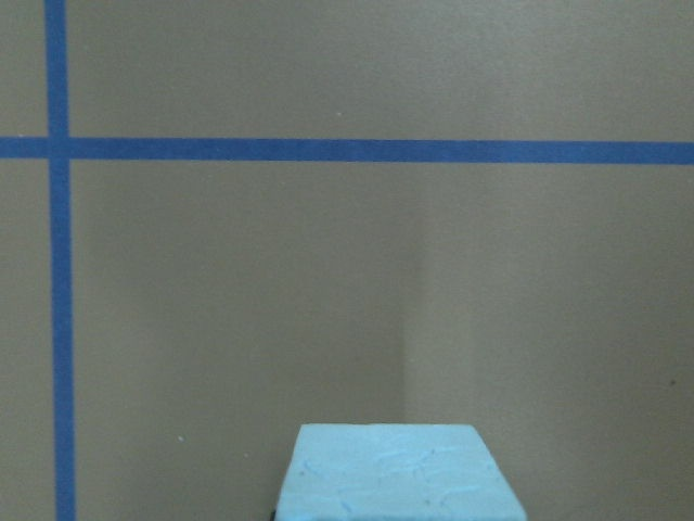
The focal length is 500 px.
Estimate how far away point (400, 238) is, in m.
0.229
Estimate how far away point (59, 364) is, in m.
0.237
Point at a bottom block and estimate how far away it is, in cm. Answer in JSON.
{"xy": [364, 472], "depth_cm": 14.8}
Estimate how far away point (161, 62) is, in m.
0.229
